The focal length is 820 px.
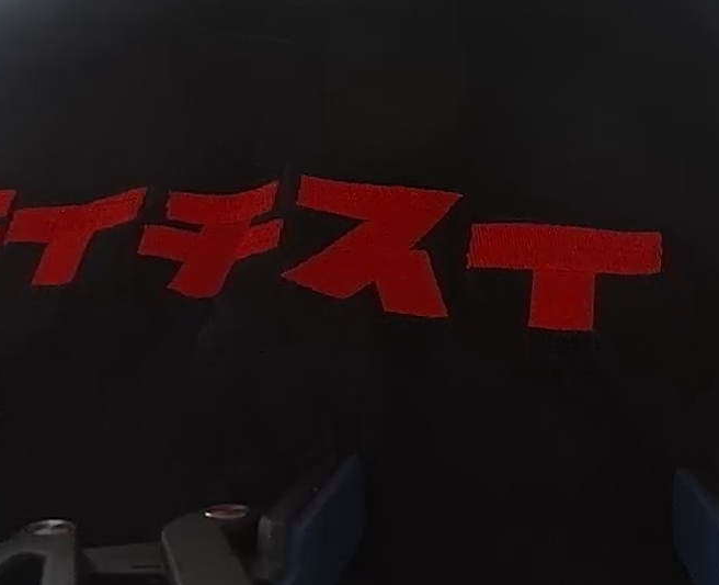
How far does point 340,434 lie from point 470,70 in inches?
4.16

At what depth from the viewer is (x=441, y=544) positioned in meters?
0.135

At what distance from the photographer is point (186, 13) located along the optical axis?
238 mm

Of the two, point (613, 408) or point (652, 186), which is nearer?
point (613, 408)

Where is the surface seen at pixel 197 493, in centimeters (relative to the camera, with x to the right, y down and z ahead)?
(-3.0, 3.6, 14.5)

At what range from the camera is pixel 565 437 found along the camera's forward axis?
6.16 inches

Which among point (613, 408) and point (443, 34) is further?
point (443, 34)

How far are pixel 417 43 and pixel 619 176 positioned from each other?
71mm

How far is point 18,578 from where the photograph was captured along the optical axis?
0.083 m

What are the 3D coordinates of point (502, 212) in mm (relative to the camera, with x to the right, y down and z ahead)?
(33, -19, 187)

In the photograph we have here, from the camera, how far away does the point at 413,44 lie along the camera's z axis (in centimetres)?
22.0

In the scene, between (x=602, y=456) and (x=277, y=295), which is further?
(x=277, y=295)

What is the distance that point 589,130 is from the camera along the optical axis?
0.645 feet

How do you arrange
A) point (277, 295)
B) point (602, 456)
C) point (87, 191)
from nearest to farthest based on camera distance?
point (602, 456), point (277, 295), point (87, 191)

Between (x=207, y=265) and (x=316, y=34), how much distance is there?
0.080 metres

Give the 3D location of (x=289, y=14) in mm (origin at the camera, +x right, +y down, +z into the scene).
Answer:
(-23, -81, 233)

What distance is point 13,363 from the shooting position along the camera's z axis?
182mm

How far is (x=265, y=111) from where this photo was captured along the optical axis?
215 millimetres

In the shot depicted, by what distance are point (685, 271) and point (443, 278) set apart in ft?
0.179

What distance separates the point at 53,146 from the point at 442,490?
14.9cm

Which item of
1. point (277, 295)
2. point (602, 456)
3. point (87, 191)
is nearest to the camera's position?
point (602, 456)

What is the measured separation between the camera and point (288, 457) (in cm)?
15.5

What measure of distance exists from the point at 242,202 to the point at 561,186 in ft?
0.253
